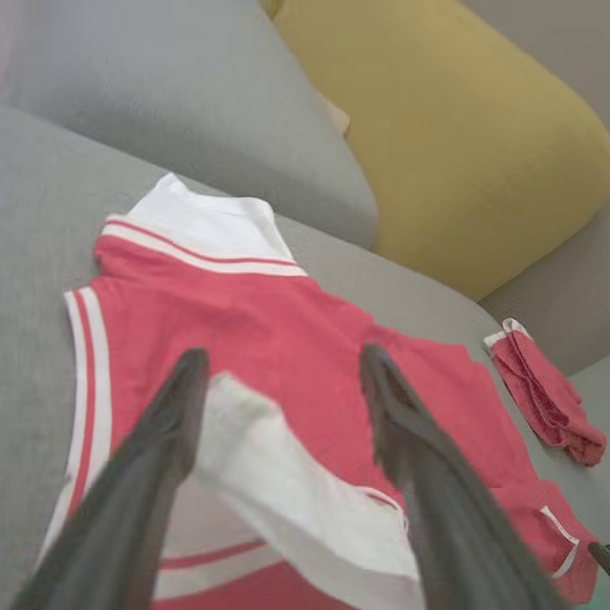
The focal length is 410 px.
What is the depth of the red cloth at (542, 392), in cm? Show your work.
Real size ~ 19.2 cm
Opposite edges: (502, 332), (591, 465)
Size in pixels = sqrt((591 - 502)**2 + (465 - 332)**2) = 160 px
Depth = focal length * real size / size in pixels = 410 * 19.2 / 160 = 49.2 cm
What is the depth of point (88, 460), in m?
0.16
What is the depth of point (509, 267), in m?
0.84
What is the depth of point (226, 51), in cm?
66.7
